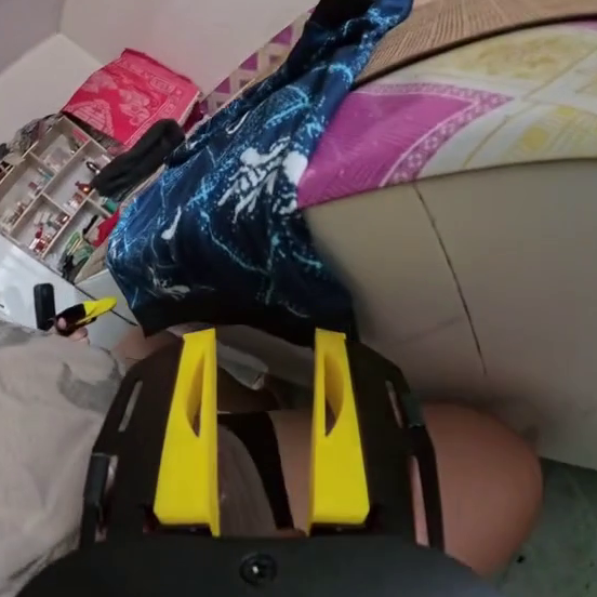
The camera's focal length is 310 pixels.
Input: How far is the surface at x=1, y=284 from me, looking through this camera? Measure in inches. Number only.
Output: 75.5
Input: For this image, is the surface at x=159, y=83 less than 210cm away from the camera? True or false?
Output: False
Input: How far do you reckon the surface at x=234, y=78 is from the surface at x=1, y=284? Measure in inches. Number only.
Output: 118.6
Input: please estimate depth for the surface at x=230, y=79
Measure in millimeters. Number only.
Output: 2777
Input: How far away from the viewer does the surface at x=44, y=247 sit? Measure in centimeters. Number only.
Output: 257.1
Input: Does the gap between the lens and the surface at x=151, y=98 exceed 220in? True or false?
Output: False
